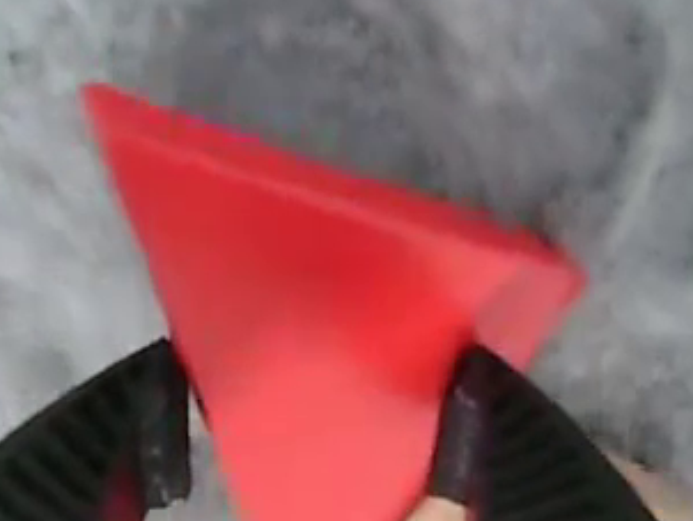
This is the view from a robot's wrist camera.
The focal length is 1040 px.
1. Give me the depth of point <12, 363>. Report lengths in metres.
0.136 metres.
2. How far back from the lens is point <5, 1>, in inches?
4.4 inches.
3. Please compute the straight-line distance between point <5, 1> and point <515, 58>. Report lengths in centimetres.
5.7 centimetres.
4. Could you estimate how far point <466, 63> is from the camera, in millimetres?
116 millimetres.
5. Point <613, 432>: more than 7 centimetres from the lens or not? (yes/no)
Yes.
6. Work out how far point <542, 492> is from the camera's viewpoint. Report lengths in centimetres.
10.3 centimetres.
